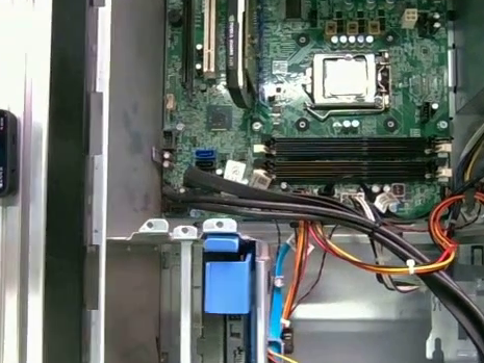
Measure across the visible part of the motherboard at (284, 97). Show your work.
Actual span: about 24.2 cm
Endpoints: (164, 97), (448, 97)
Span in pixels = 448 - 164 = 284 px
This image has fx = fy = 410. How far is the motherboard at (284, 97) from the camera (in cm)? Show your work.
Depth = focal length * actual span / span in pixels = 410 * 24.2 / 284 = 34.9 cm
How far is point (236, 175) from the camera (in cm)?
28.1
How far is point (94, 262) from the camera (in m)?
0.200
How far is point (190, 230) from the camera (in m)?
0.208
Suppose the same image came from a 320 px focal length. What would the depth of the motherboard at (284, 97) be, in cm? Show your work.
Depth = focal length * actual span / span in pixels = 320 * 24.2 / 284 = 27.3 cm
